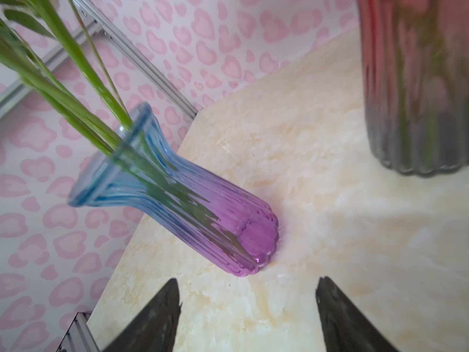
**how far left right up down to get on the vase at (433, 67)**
13 cm to the right, then 9 cm up

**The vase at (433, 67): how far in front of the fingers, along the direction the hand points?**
9 cm

